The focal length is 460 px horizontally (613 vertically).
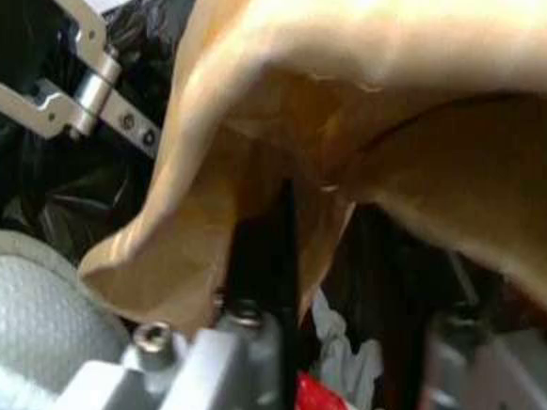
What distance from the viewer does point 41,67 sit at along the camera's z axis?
0.15m

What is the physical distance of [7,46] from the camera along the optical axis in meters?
0.14

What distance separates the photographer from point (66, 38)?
16.0 cm

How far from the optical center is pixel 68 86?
17.1 cm

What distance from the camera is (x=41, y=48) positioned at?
0.15m
